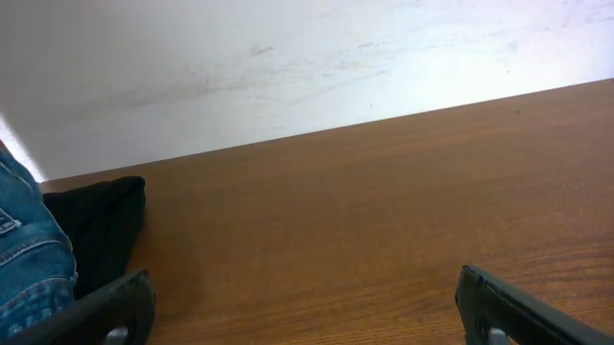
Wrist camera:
distance from camera to the black garment at (97, 225) (cm):
36.0
z offset the surface at (285, 149) from the surface at (401, 285) (cm):
29.7
depth to the surface at (326, 261) (cm):
33.4
far object the surface at (473, 305) vs the surface at (358, 308):
surface at (358, 308)
more remote of the surface at (72, 210) and the surface at (180, 197):
surface at (180, 197)
